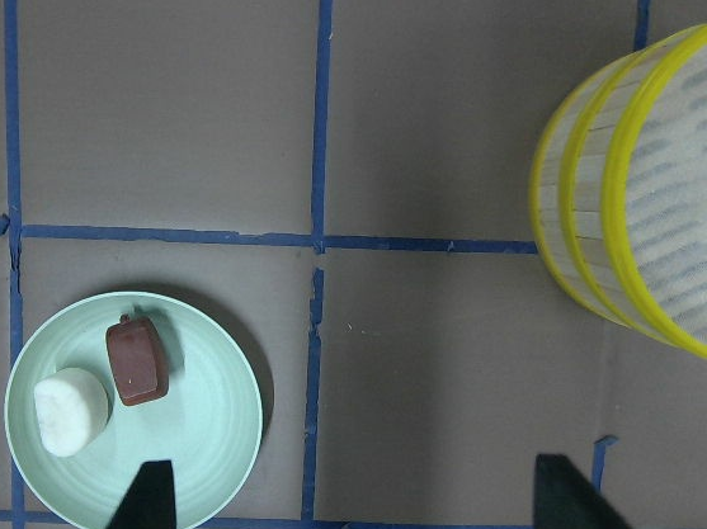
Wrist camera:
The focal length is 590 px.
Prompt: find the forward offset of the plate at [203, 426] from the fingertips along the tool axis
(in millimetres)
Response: 312 mm

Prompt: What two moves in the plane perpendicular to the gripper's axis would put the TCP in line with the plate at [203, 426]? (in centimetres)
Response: 9.7 cm left, then 11.3 cm down

